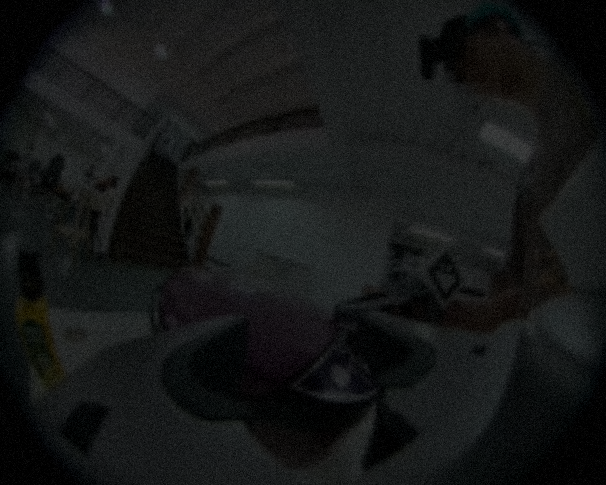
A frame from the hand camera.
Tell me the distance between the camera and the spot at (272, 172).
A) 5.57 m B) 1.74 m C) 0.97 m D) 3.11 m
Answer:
D
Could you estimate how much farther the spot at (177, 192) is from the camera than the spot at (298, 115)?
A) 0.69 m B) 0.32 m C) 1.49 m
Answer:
A
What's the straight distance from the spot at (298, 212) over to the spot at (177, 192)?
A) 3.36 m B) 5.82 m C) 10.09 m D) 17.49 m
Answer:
A
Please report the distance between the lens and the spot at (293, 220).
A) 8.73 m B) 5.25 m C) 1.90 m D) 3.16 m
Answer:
D
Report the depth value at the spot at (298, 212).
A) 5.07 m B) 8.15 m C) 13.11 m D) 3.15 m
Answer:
D
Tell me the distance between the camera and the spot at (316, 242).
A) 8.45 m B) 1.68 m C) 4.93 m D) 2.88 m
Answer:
D
